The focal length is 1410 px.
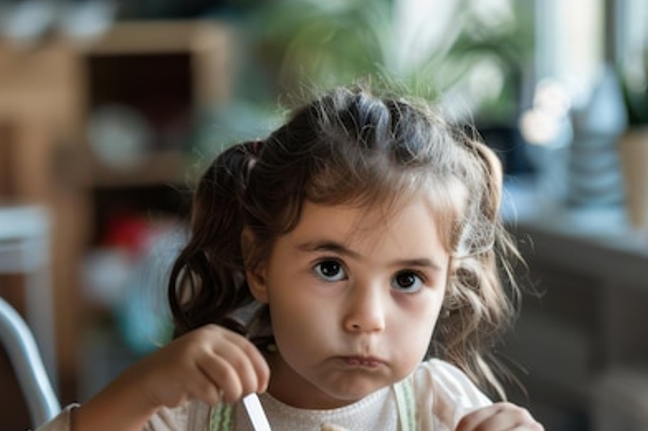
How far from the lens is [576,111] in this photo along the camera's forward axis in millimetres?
3026

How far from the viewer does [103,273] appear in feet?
15.3

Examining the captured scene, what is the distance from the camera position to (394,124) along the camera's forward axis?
51.6 inches

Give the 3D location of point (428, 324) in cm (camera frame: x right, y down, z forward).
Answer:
(9, 9, 119)

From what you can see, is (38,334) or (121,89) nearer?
(38,334)

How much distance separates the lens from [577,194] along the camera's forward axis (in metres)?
3.10

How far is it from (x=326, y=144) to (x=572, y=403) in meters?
2.10

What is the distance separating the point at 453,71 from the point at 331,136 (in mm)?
2433

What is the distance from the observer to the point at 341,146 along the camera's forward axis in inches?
50.2

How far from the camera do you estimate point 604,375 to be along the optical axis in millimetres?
2663

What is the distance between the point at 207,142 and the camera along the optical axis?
459 centimetres

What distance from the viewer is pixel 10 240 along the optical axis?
145 inches

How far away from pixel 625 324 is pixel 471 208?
5.65ft

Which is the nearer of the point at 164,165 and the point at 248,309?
the point at 248,309

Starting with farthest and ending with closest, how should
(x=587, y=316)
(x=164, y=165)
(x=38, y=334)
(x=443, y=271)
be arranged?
(x=164, y=165)
(x=38, y=334)
(x=587, y=316)
(x=443, y=271)

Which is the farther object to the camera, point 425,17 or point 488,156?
point 425,17

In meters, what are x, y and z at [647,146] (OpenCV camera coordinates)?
(0.63, -0.13, 2.77)

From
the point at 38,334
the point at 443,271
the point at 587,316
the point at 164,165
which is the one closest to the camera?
the point at 443,271

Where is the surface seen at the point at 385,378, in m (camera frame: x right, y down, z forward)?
(0.05, 0.14, 1.19)

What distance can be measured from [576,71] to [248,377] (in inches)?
116

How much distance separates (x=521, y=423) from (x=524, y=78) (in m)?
2.65

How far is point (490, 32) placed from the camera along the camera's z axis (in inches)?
146

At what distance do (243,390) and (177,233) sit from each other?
54 centimetres
